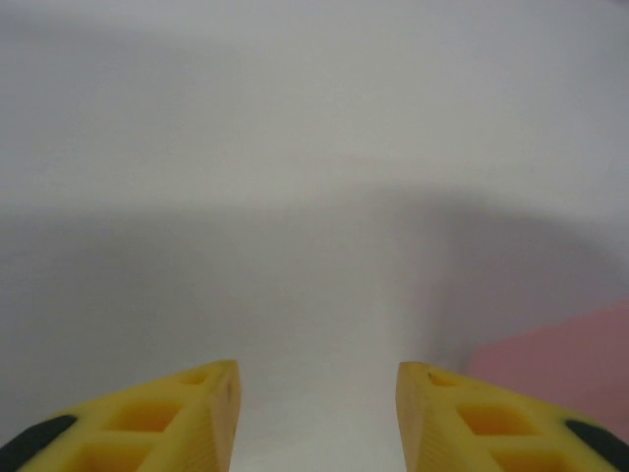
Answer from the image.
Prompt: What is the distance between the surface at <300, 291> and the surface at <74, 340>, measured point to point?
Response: The distance from the surface at <300, 291> to the surface at <74, 340> is 84 millimetres.

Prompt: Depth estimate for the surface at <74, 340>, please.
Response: The camera depth at the surface at <74, 340> is 125 millimetres.

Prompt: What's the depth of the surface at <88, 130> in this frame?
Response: The camera sees the surface at <88, 130> at a depth of 152 millimetres.

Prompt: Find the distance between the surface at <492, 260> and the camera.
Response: The camera is separated from the surface at <492, 260> by 222 millimetres.

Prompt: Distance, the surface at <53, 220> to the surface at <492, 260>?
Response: The Euclidean distance from the surface at <53, 220> to the surface at <492, 260> measures 215 millimetres.

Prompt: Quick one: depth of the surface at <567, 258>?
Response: From where the picture was taken, the surface at <567, 258> is about 252 millimetres away.

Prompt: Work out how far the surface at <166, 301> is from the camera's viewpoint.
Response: The camera is separated from the surface at <166, 301> by 141 millimetres.

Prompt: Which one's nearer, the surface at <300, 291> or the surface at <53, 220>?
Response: Looking at the surface at <300, 291> and the surface at <53, 220>, what sits nearer the lens is the surface at <53, 220>.

